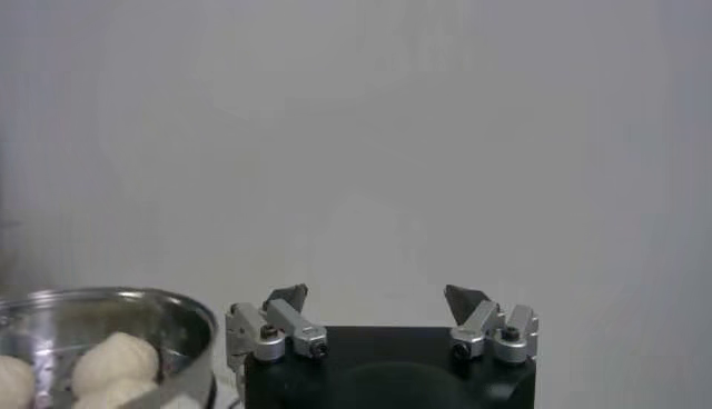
Comparing how far the spot at pixel (245,293) and the spot at pixel (696,159) are from the camera, the nearer is the spot at pixel (696,159).
Weighing the spot at pixel (267,335) against the spot at pixel (213,269) for camera distance, the nearer is the spot at pixel (267,335).
The spot at pixel (193,85) lies at roughly 66.2 cm from the camera.
Of the spot at pixel (681,207) and the spot at pixel (388,128), the one sitting further away is the spot at pixel (388,128).
